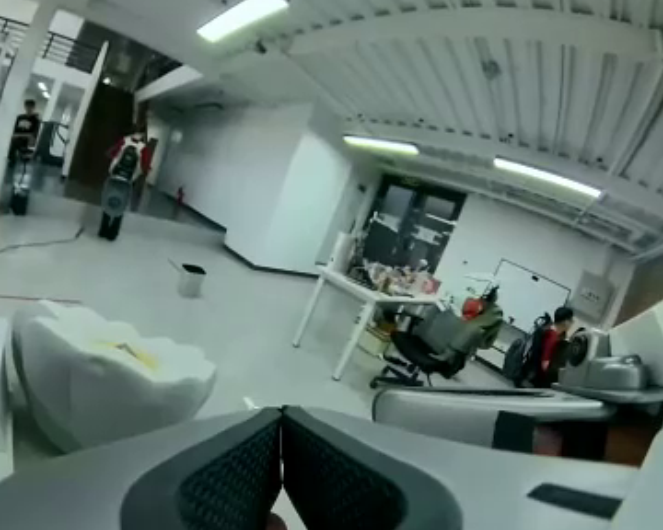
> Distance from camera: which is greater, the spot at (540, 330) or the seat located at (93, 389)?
the spot at (540, 330)
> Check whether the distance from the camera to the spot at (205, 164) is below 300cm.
no
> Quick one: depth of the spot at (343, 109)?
419cm
